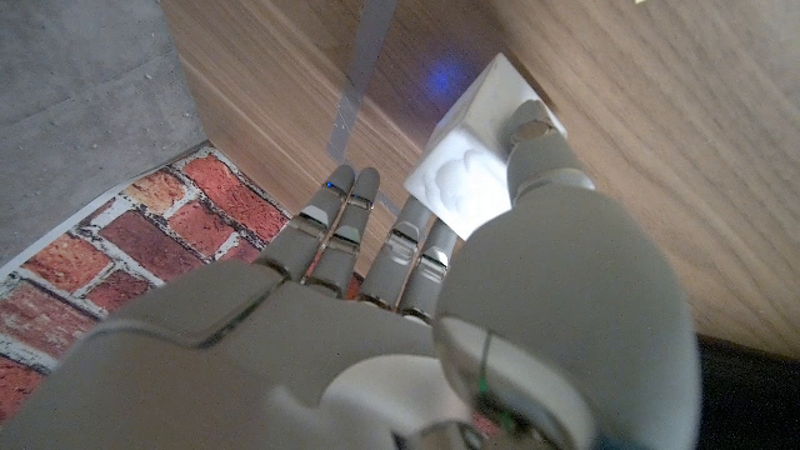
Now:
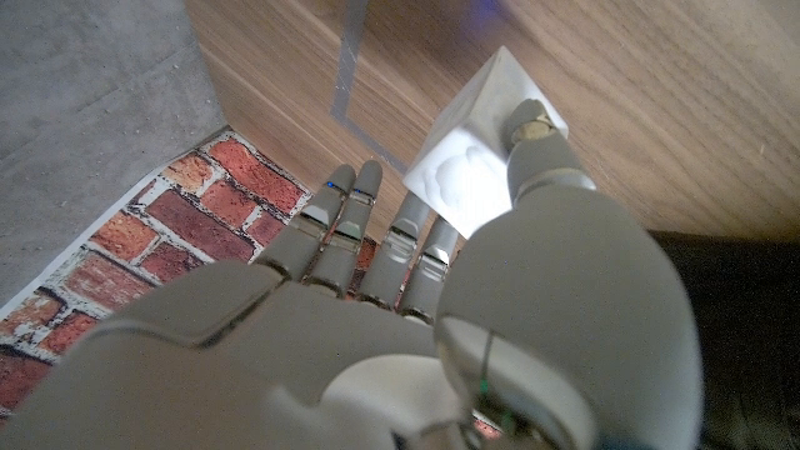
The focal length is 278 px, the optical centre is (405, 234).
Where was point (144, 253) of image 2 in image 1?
[92, 282]
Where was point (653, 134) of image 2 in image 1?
[719, 239]
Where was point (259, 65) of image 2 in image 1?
[246, 87]
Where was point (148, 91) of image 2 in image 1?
[110, 103]
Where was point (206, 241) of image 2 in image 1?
[171, 271]
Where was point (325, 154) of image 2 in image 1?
[316, 187]
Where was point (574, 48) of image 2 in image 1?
[638, 132]
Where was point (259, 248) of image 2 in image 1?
hidden
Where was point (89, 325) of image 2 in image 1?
[10, 370]
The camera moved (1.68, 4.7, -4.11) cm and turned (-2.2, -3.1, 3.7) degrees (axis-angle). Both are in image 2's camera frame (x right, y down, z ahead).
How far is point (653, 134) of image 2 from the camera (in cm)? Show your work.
Match in image 1: (719, 239)
Lens distortion: small
Corrected for the turn = (719, 239) rotated by (2.2, 3.1, -3.7) degrees = (755, 206)
Shift in x = 755 - 653 = 102 px
Pixels from centre = 755 - 405 = 350 px
Depth = (focal length · move right - pixels from centre · move ahead) / shift = (278 · 1.68 - 350 · (-4.11)) / 102 = (467.04 - (-1438.5)) / 102 = 1905.54 / 102 = 18.7 cm
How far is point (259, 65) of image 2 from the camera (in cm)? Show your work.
Match in image 1: (246, 87)
Lens distortion: small, but non-square pixels can throw off triangulation
Depth ≈ 35.1 cm
